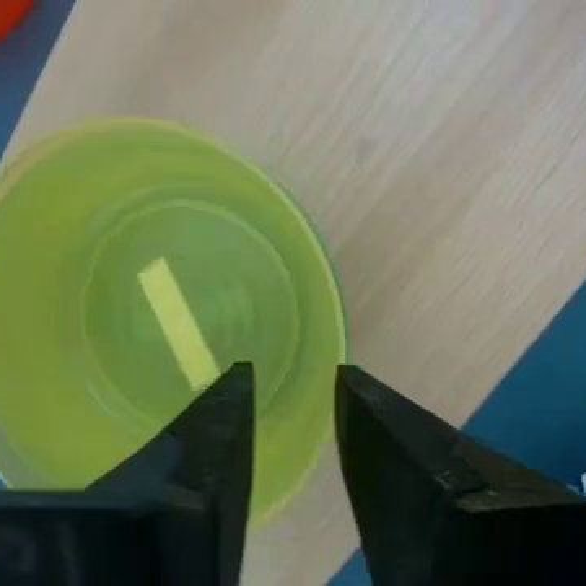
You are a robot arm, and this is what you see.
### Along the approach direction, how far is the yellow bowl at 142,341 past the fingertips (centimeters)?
About 7.3cm.

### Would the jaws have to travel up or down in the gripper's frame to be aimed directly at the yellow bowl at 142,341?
Down.

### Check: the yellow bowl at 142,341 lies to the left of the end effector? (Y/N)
Y.

